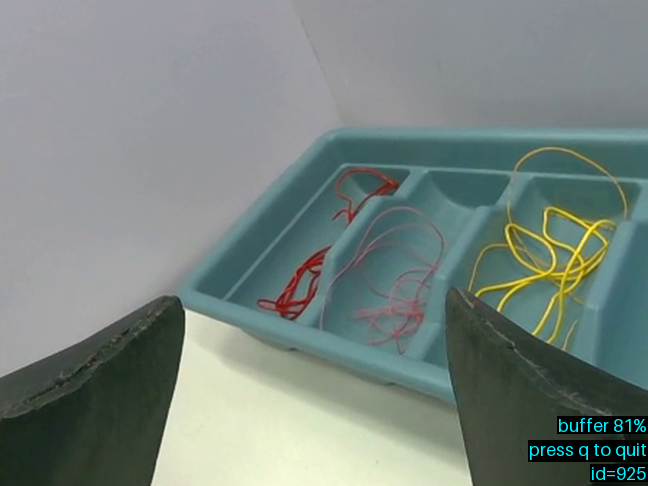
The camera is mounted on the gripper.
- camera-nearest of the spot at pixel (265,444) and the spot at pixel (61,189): the spot at pixel (265,444)
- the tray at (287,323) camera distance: 47.6 cm
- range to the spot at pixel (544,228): 53.9 cm
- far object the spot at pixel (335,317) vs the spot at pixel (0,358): the spot at pixel (0,358)
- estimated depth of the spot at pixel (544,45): 53.1 cm
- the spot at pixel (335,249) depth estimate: 55.0 cm
